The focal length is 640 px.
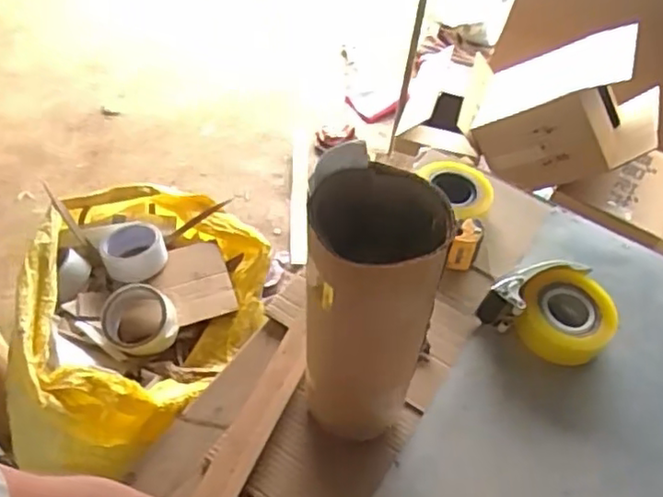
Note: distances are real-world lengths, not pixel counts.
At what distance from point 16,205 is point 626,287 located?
5.698 ft

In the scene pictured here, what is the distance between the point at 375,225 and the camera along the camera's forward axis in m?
0.540

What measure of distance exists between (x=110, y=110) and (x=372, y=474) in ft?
6.473

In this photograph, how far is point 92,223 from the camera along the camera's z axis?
1.013 m

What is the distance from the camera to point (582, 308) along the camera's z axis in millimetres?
863

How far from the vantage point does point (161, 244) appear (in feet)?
3.122

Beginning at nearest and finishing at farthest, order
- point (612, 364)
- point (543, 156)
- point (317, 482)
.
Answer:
point (317, 482), point (612, 364), point (543, 156)

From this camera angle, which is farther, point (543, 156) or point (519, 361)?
point (543, 156)

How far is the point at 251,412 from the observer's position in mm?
766

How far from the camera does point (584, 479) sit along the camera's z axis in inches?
29.02

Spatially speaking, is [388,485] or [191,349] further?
[191,349]

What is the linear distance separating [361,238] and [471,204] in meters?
0.450

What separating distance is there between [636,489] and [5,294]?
159.7 cm

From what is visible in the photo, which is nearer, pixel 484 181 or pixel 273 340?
pixel 273 340

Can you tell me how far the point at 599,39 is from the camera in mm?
1690

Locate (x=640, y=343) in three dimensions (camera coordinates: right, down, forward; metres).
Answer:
(0.412, 0.127, 0.855)

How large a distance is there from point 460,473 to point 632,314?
0.351 m

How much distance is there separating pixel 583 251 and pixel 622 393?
9.52 inches

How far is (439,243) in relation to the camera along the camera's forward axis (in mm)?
506

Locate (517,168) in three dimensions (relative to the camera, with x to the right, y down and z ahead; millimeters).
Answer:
(512, -219, 1759)

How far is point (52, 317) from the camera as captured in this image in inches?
33.83

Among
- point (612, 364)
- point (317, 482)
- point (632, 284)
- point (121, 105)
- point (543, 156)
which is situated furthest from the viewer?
point (121, 105)

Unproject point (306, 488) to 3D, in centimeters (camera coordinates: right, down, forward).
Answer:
(-2.8, 26.7, 71.3)
